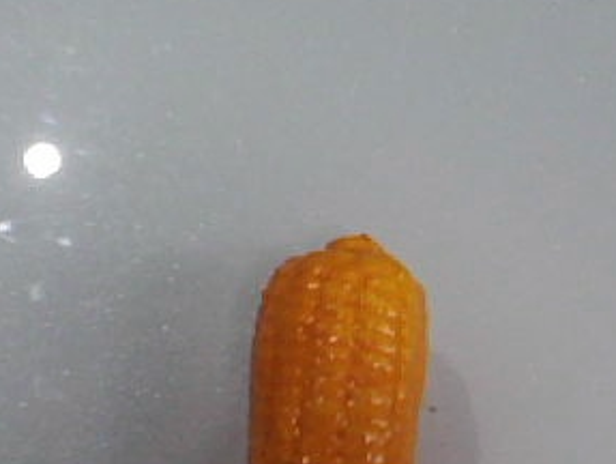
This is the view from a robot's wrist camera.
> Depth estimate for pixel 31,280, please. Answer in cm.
31
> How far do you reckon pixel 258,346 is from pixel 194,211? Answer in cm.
7
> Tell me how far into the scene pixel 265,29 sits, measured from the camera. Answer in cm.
34
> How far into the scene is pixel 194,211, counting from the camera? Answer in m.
0.32
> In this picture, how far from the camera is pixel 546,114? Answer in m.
0.32
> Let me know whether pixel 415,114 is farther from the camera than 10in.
yes
